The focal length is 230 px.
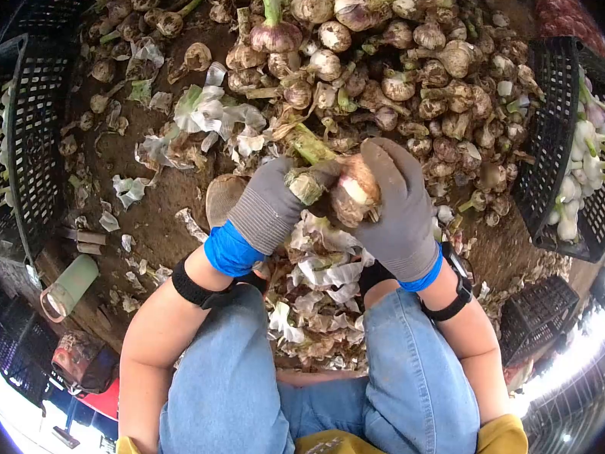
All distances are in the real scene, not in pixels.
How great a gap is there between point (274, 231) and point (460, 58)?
34.3cm

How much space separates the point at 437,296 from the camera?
23.1 cm

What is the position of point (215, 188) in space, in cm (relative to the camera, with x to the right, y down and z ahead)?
(-13.9, -6.2, 35.5)

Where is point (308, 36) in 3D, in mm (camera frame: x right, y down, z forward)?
(8, -260, 240)

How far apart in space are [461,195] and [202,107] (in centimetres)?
56.8

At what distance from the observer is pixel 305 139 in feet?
0.648

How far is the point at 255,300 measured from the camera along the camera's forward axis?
28.4cm

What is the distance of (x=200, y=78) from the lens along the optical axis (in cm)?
29.8

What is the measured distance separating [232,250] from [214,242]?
19 mm

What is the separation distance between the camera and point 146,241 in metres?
0.460

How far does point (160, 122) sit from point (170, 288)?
30.9 cm

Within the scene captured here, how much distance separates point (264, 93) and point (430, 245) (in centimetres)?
28.6

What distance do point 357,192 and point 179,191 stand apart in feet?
1.165

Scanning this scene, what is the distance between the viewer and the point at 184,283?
196 mm

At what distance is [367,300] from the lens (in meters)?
0.352

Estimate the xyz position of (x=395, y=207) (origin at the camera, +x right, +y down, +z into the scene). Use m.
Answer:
(0.077, -0.016, 0.181)

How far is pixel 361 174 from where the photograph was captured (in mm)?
190

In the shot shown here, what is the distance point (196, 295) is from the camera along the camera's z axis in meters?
0.198
